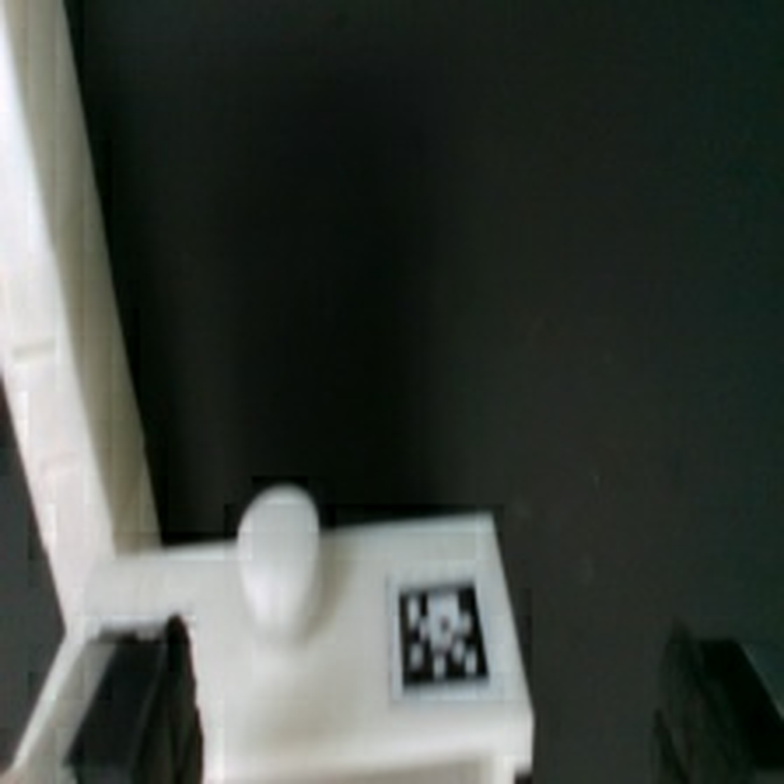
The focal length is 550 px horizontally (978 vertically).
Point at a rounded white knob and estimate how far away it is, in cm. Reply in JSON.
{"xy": [278, 533], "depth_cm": 13.0}
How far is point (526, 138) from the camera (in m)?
0.18
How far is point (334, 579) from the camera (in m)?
0.14
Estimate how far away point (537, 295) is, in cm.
19.0
